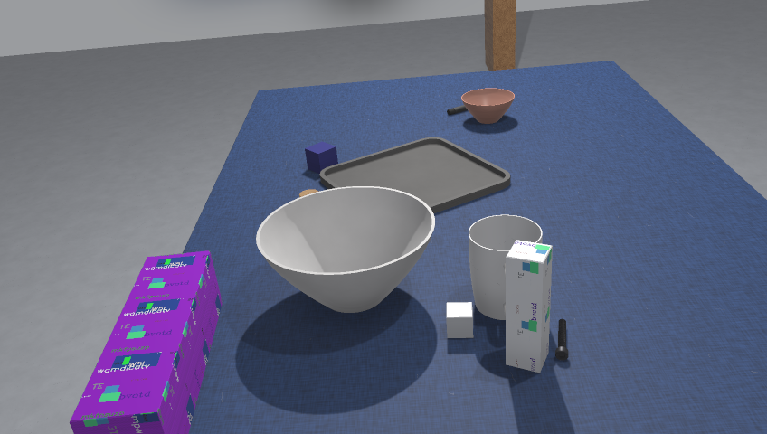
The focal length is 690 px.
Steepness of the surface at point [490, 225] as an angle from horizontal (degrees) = 90
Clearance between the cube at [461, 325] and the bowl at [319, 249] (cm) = 5.1
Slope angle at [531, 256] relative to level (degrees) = 2
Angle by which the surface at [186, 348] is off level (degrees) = 90
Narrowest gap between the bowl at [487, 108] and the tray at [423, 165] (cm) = 9.2
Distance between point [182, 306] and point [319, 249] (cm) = 19.6
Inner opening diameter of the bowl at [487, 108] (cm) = 9.1
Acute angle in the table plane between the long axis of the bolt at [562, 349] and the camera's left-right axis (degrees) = 77
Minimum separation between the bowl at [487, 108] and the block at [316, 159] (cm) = 26.0
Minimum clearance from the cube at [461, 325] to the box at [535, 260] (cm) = 4.3
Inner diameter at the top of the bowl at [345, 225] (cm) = 18.8
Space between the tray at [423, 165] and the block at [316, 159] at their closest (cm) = 0.7
